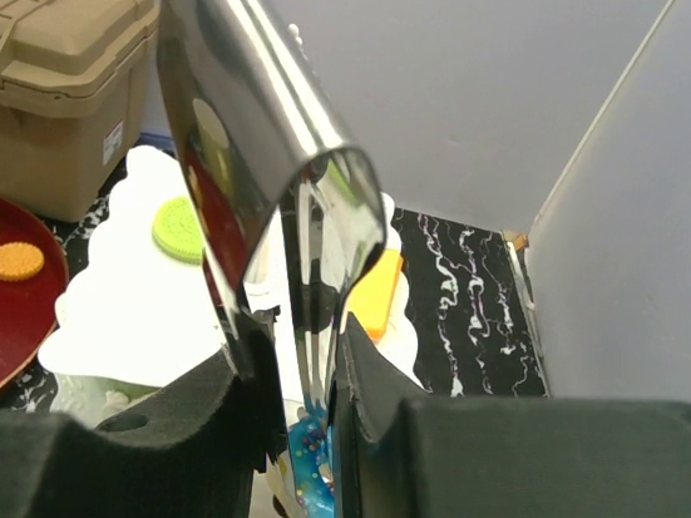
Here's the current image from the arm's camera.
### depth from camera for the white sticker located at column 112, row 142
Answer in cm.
The white sticker located at column 112, row 142 is at a depth of 59.8 centimetres.

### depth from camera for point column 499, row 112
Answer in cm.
Point column 499, row 112 is at a depth of 71.9 centimetres.

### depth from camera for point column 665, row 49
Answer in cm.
Point column 665, row 49 is at a depth of 60.6 centimetres.

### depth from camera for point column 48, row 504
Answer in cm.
Point column 48, row 504 is at a depth of 3.4 centimetres.

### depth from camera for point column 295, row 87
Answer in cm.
Point column 295, row 87 is at a depth of 7.1 centimetres.

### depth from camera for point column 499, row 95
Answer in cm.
Point column 499, row 95 is at a depth of 70.5 centimetres.

